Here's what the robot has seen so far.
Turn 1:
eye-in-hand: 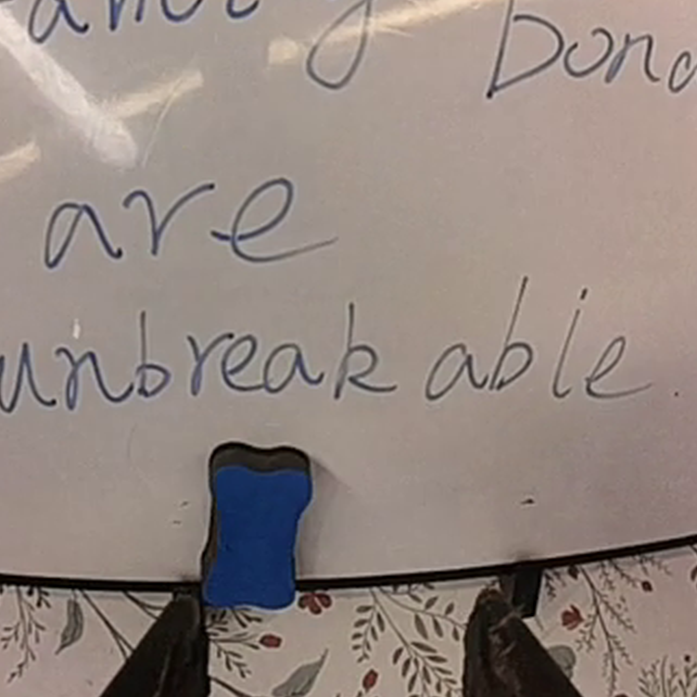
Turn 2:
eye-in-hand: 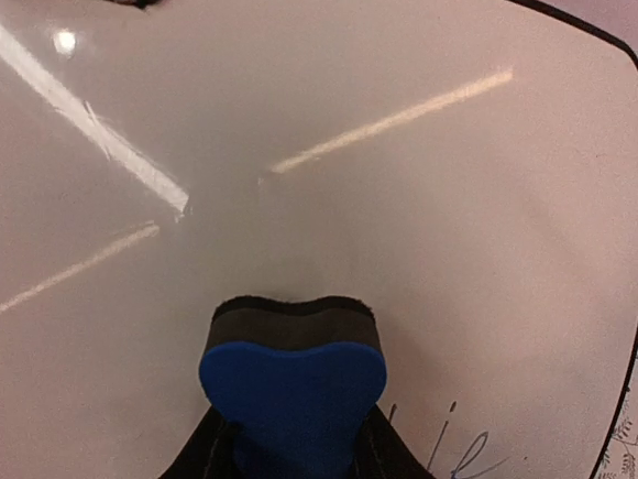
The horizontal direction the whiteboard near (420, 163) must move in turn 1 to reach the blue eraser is left.
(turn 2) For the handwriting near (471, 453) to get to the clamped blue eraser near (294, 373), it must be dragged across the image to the left.
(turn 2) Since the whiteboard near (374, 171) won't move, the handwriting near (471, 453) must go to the left in the image to meet it.
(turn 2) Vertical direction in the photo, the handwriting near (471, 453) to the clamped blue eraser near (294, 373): up.
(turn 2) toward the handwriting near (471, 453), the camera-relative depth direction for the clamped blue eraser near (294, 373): farther
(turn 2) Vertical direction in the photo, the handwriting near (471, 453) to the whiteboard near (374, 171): up.
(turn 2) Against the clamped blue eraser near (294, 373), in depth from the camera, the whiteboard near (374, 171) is farther.
